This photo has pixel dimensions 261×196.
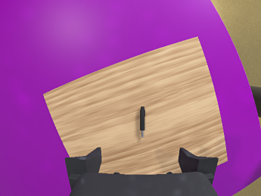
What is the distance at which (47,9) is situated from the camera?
0.259m

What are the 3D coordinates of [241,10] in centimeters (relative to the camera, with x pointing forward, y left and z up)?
(101.8, -93.5, 74.9)

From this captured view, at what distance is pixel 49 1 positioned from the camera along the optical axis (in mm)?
257

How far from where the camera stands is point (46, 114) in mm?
289

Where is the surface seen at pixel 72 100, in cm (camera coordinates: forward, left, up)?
(28.1, 10.3, -0.5)

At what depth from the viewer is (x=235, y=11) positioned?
3.364 feet

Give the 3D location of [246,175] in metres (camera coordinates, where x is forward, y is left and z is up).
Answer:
(0.285, -0.271, -0.183)

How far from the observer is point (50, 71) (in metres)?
0.276

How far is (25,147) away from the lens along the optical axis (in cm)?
30.4

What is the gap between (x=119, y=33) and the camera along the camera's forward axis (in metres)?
0.260

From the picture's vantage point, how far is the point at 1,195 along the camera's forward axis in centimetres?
34.4

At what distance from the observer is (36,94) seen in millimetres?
284
